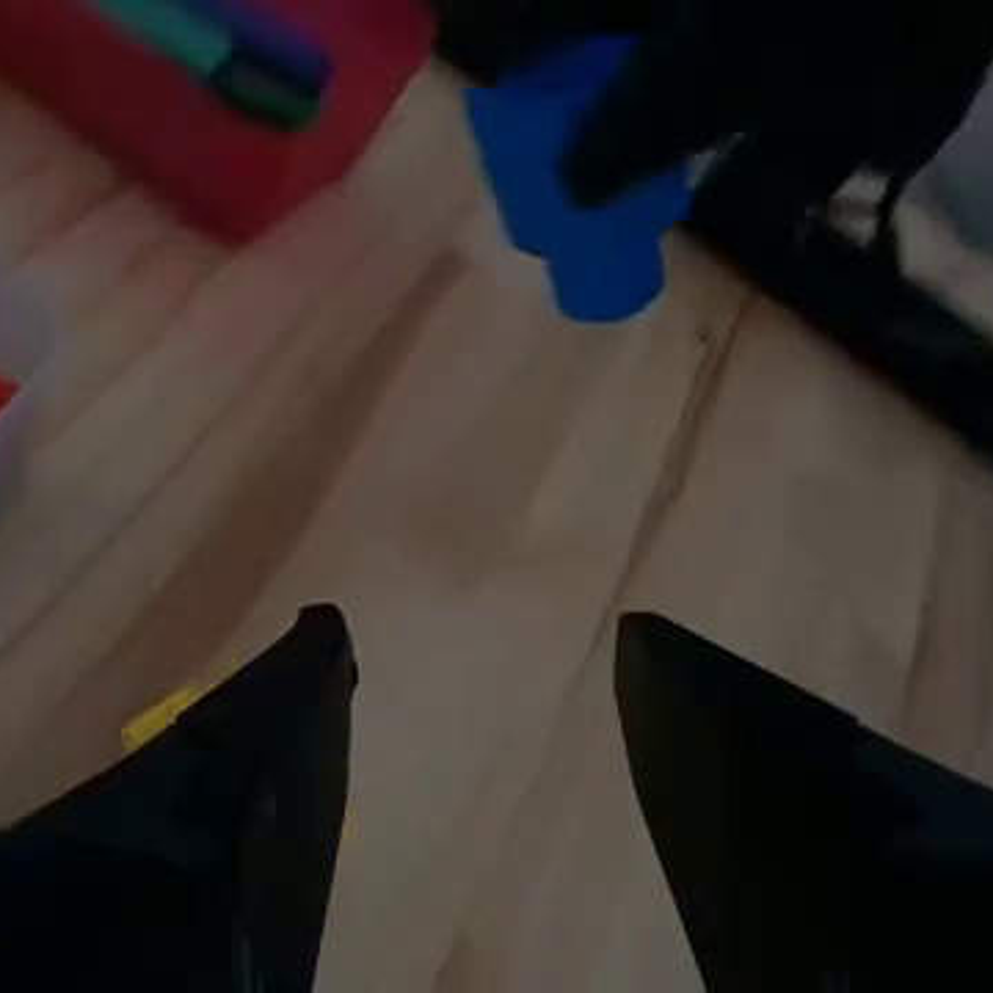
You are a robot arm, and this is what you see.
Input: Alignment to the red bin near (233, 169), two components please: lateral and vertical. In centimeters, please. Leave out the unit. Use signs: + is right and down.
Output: [-8.0, -6.0]
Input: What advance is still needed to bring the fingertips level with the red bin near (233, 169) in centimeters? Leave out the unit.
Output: 26.4
